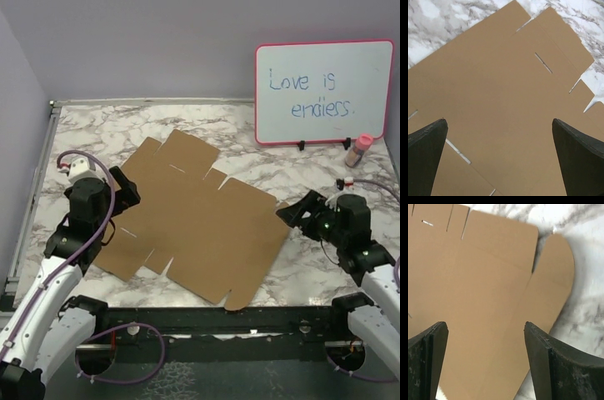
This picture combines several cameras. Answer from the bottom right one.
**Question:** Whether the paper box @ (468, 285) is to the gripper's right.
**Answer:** no

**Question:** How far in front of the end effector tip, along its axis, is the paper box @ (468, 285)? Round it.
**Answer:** roughly 16 cm

